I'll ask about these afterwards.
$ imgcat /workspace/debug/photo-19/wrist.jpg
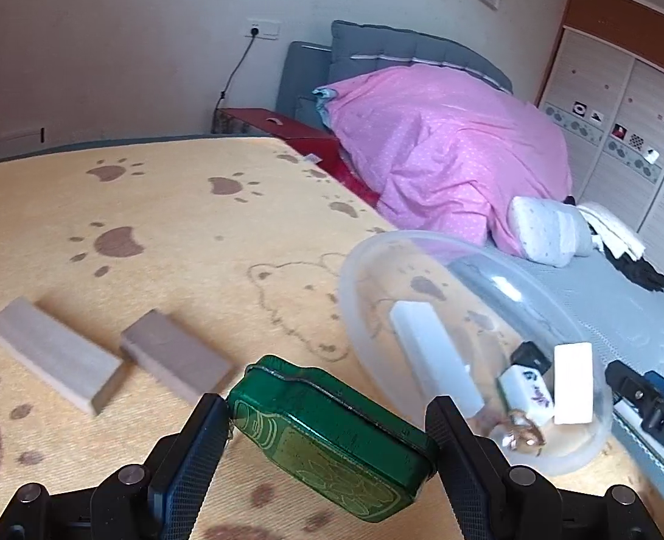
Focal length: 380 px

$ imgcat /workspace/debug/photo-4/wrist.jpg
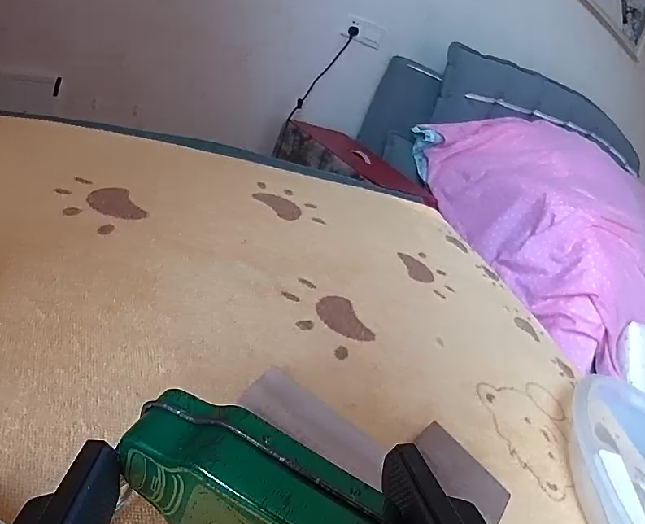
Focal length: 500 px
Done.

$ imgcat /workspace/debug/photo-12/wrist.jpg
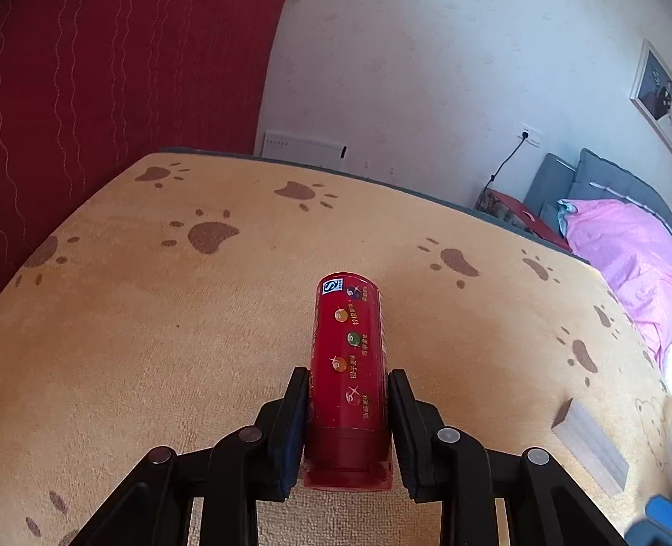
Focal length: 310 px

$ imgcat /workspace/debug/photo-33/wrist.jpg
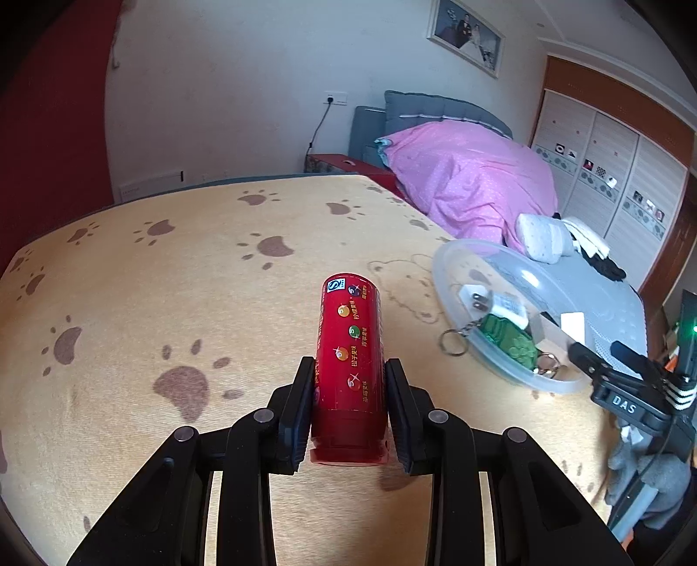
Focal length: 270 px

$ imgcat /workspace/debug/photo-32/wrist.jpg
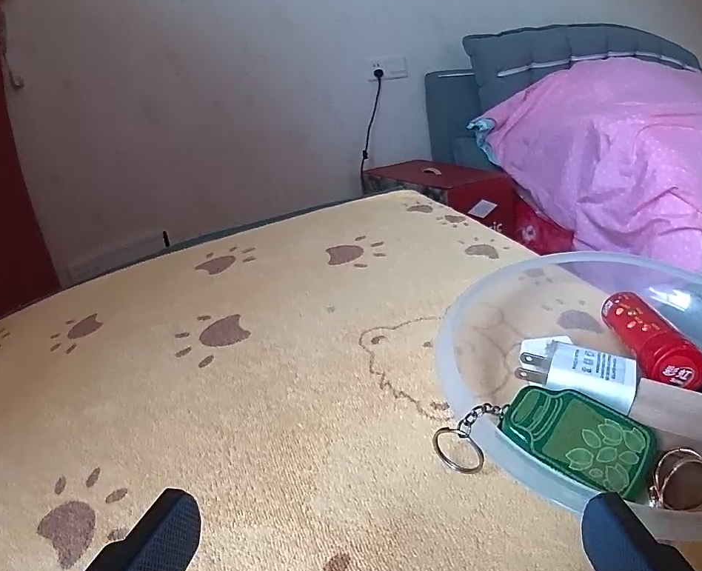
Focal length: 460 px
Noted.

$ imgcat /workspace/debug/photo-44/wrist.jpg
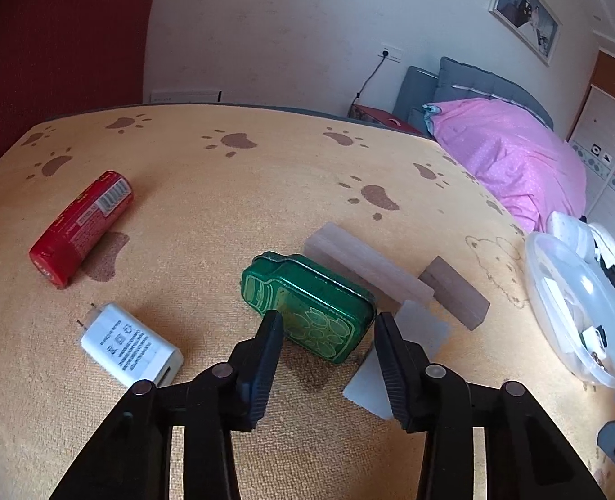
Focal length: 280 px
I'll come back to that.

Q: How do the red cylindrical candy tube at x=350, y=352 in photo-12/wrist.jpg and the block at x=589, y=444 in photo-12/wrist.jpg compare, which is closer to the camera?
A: The red cylindrical candy tube.
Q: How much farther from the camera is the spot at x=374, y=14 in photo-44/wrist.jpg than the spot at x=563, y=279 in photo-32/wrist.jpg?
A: 83.7 centimeters.
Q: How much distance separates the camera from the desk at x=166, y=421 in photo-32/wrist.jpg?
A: 25.1 centimeters.
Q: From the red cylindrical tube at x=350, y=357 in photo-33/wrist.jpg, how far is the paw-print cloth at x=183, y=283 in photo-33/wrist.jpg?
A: 19.8 centimeters.
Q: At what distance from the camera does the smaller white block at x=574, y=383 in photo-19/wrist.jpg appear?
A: 22.4 centimeters.
